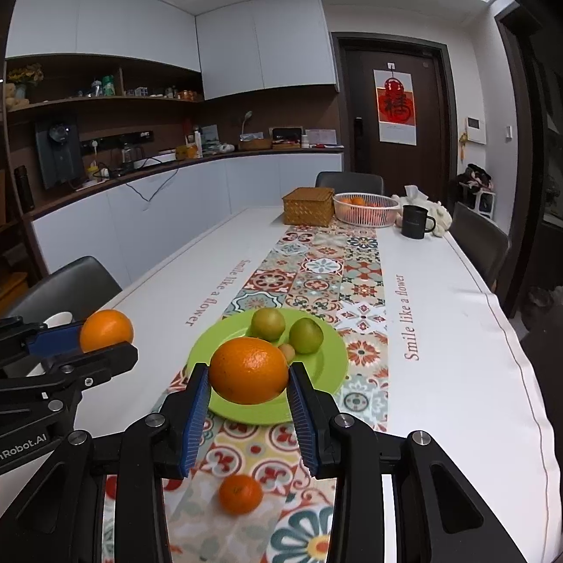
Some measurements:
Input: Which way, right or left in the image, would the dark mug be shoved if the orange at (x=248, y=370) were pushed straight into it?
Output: Right
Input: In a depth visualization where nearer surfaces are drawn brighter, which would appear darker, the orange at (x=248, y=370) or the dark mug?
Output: The dark mug
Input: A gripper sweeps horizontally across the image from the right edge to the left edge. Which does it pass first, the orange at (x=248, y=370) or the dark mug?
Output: The dark mug
